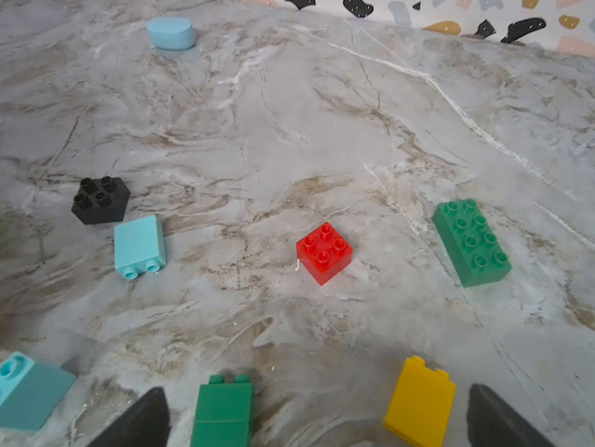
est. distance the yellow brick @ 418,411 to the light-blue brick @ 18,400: 222 mm
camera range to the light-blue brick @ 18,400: 172 mm
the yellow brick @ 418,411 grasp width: 33 mm
